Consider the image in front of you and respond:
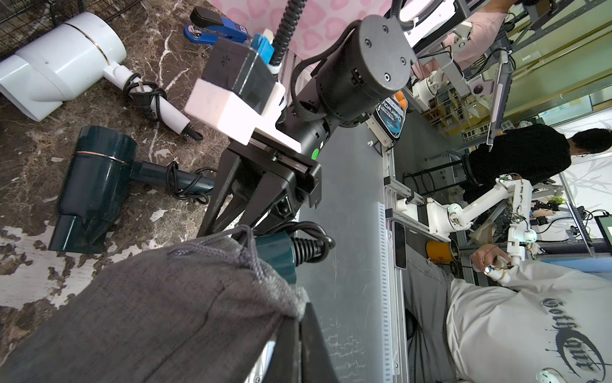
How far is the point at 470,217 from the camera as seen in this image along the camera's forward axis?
852 millimetres

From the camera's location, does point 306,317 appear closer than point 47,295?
Yes

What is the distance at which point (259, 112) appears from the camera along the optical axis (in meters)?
0.138

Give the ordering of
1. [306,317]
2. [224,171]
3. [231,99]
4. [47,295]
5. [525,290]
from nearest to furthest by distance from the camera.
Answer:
[306,317]
[231,99]
[224,171]
[47,295]
[525,290]

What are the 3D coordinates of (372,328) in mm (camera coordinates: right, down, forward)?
(205, 359, 596)

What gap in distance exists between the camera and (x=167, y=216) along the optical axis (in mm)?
373

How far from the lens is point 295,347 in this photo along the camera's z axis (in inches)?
2.64

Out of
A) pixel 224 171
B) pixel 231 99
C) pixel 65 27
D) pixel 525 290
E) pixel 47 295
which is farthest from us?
pixel 525 290

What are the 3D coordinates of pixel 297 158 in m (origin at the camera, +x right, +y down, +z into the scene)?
(-0.001, -0.026, 0.184)

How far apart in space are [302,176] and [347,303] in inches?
19.38

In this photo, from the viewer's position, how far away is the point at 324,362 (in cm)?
6.1

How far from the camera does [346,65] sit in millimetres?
170

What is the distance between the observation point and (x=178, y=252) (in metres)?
0.110

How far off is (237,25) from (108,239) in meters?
0.510

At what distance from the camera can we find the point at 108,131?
0.296m

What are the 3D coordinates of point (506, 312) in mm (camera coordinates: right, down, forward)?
(713, 390, 733)

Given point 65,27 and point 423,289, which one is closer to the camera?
point 65,27

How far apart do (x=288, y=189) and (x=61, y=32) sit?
1.296 feet

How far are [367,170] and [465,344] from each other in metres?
0.691

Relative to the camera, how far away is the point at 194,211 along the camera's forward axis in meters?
0.401

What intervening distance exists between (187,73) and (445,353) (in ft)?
3.916

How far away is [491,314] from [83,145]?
117.5 centimetres

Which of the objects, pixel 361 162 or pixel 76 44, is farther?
pixel 361 162
